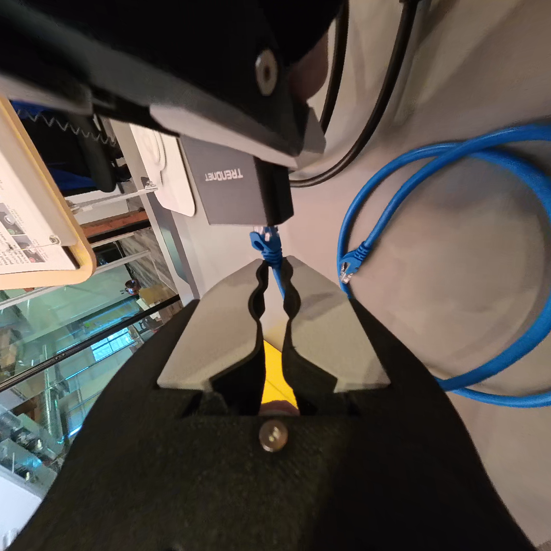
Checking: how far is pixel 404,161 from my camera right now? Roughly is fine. around 13 centimetres
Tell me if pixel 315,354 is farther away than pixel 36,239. nope
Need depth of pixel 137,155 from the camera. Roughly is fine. around 46 centimetres
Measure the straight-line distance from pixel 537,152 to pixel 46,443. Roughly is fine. around 624 centimetres
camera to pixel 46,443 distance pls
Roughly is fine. around 392 centimetres
